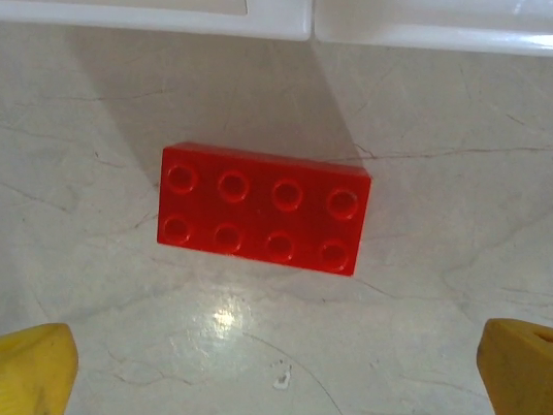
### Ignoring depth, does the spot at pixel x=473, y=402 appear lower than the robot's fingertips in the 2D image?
yes

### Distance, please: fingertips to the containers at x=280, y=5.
76 millimetres

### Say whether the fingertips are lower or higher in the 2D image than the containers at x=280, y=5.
lower

